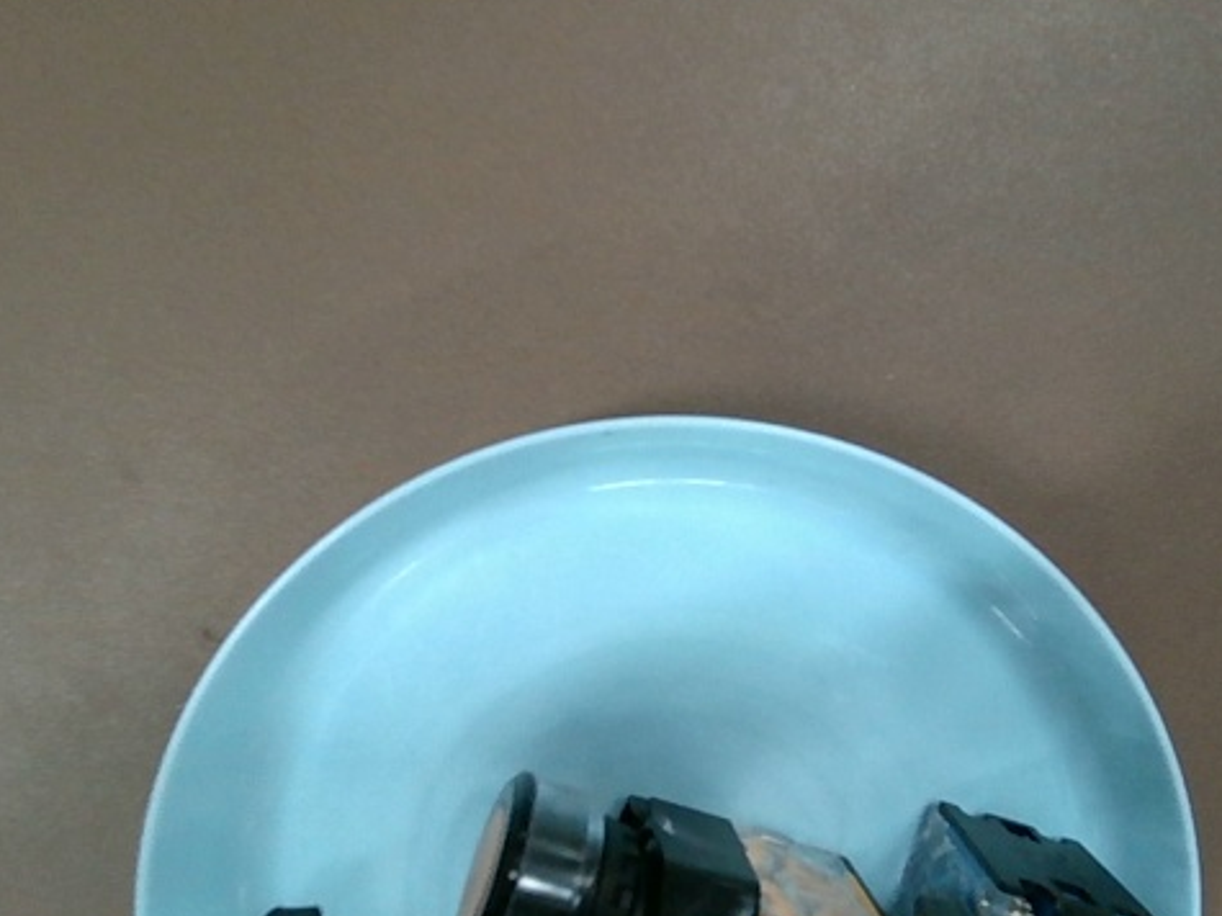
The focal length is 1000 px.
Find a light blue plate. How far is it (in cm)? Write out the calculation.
Position in the image: (749, 621)
Edge pixels: (158, 786), (1182, 786)
Span in the image = 1182 - 158 = 1024 px
Real span: about 17.4 cm
Depth = focal length * real span / span in the image = 1000 * 17.4 / 1024 = 17.0 cm
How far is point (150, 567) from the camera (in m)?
0.18
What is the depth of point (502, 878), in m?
0.15
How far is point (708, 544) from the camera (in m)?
0.18
